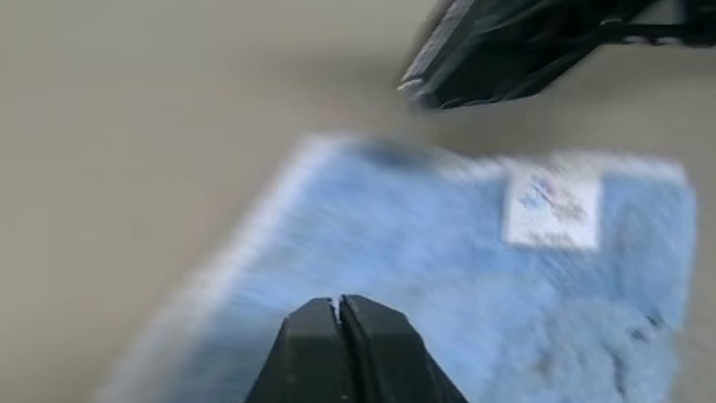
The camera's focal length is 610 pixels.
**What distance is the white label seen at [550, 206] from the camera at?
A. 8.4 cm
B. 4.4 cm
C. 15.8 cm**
C.

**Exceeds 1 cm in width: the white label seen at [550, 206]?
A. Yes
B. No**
A.

